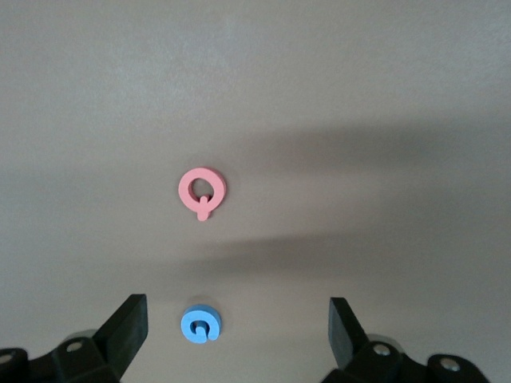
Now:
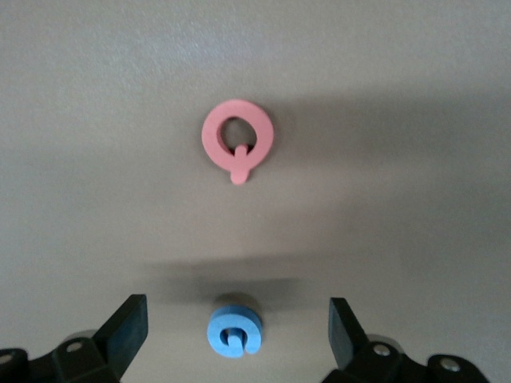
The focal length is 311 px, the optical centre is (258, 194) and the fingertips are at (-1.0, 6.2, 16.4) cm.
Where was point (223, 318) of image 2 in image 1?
[192, 313]
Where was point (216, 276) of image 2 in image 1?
[188, 282]
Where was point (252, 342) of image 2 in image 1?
[213, 332]
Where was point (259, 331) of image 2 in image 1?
[218, 323]
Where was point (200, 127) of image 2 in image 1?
[178, 182]
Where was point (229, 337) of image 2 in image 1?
[197, 327]
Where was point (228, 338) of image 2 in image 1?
[196, 329]
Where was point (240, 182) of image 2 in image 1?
[203, 219]
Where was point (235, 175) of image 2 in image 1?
[200, 215]
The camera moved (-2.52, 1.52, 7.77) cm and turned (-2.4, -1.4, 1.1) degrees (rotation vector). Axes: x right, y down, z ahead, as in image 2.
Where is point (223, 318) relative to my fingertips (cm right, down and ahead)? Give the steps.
Match in image 1: (192, 313)
Lens distortion: small
Without the rotation = (192, 313) rotated by (2.4, 1.4, -1.1) degrees = (203, 299)
Disparity in x = 203 - 223 = -20 px
Pixels from centre = 203 - 258 = -55 px
Depth = (focal length * move right - pixels from centre * move ahead) / disparity = (311 * (-2.52) - (-55) * 7.77) / (-20) = (-783.72 - (-427.35)) / (-20) = -356.37 / (-20) = 17.8 cm
Right of the camera = (x - centre x) * depth / focal length = (223 - 258) * 17.8 / 311 = -2.0 cm
Down from the camera = (y - centre y) * depth / focal length = (318 - 194) * 17.8 / 311 = 7.1 cm
Offset = (right, down, depth) - fingertips = (-2.0, 7.1, 17.8) - (-1.0, 6.2, 16.4) = (-1.0, 0.9, 1.4) cm
Between the fingers? maybe
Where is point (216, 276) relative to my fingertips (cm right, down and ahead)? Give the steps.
Match in image 1: (188, 282)
Lens distortion: small
Without the rotation = (188, 282) rotated by (2.4, 1.4, -1.1) degrees = (198, 269)
Disparity in x = 198 - 216 = -18 px
Pixels from centre = 198 - 258 = -60 px
Depth = (focal length * move right - pixels from centre * move ahead) / disparity = (311 * (-2.52) - (-60) * 7.77) / (-18) = (-783.72 - (-466.2)) / (-18) = -317.52 / (-18) = 17.6 cm
Right of the camera = (x - centre x) * depth / focal length = (216 - 258) * 17.6 / 311 = -2.4 cm
Down from the camera = (y - centre y) * depth / focal length = (276 - 194) * 17.6 / 311 = 4.6 cm
Offset = (right, down, depth) - fingertips = (-2.4, 4.6, 17.6) - (-1.0, 6.2, 16.4) = (-1.4, -1.6, 1.2) cm
Between the fingers? maybe
